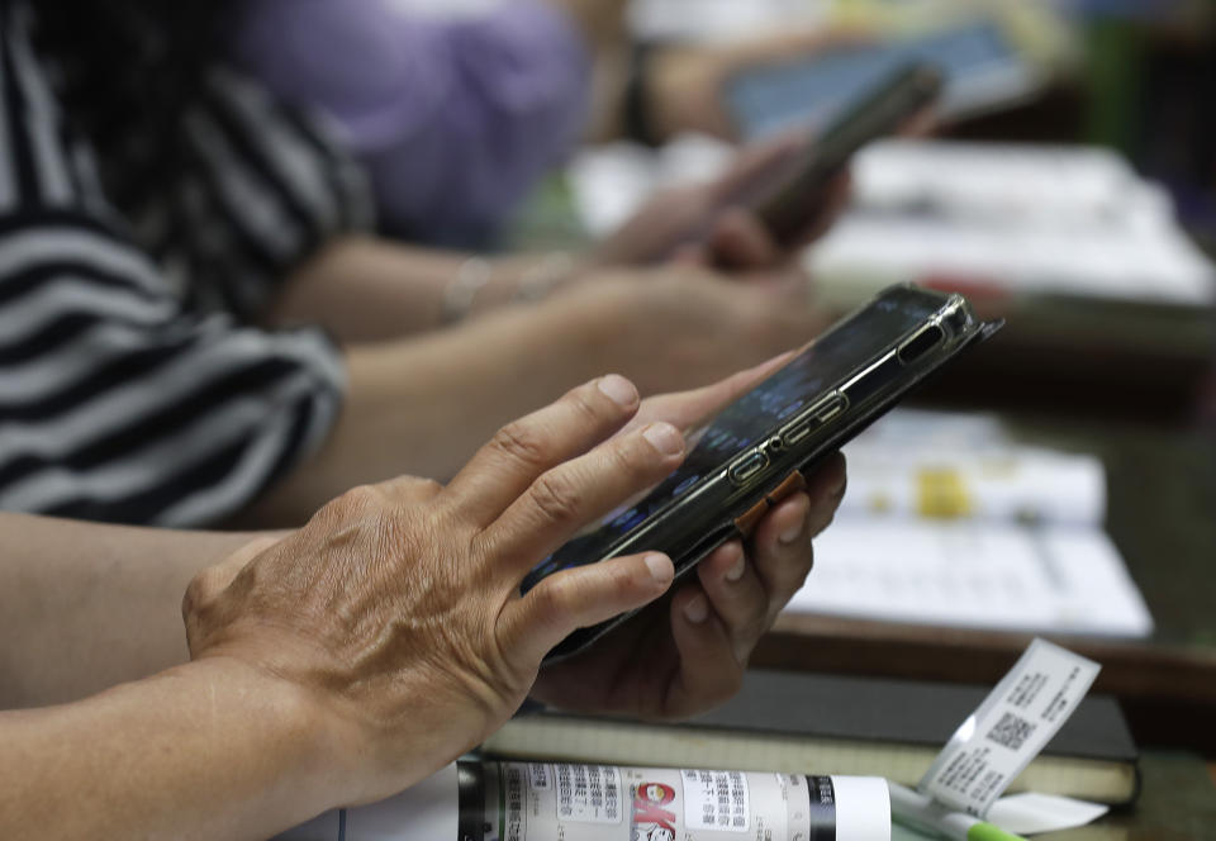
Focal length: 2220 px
| length (the smartphone seen at [779, 437]) | 15 centimeters |
